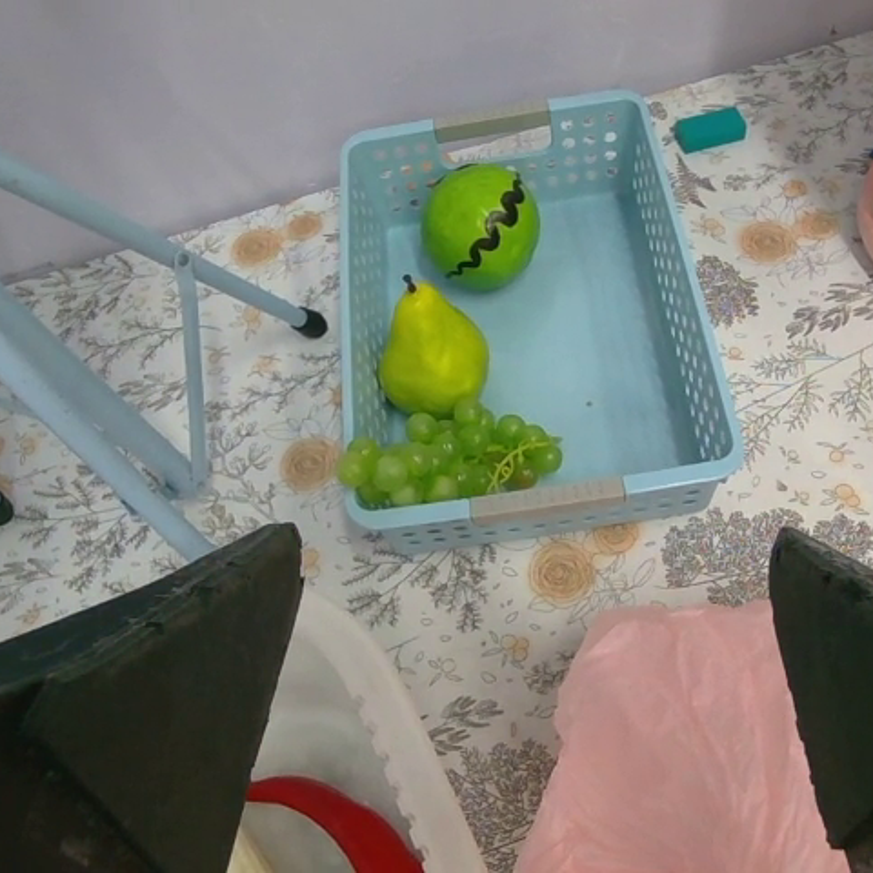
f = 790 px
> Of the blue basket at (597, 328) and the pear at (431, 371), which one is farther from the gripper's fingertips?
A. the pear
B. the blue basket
B.
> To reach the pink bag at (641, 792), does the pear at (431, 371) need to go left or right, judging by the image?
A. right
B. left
A.
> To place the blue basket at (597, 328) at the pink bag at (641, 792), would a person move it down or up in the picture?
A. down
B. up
A.
